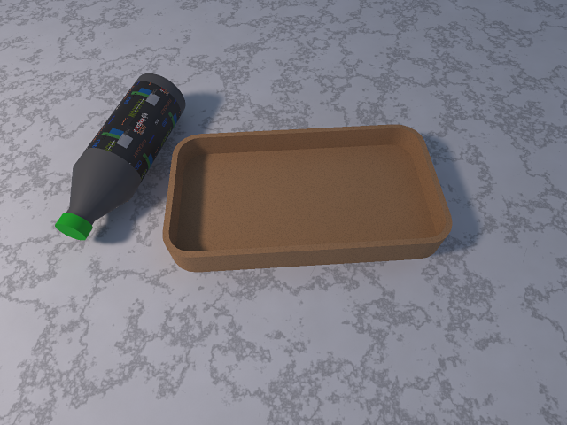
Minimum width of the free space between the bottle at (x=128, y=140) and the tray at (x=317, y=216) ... 2.2 centimetres
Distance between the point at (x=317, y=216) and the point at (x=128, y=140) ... 21.4 centimetres
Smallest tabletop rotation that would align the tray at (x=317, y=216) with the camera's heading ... 87°
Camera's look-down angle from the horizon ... 58°
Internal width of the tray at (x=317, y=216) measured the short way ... 14.4 centimetres
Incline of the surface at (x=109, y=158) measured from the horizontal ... 24°
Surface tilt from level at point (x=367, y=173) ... 0°
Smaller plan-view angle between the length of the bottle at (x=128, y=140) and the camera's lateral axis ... 75°
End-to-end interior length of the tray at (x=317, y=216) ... 26.8 centimetres
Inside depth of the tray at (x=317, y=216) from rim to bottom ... 2.8 centimetres
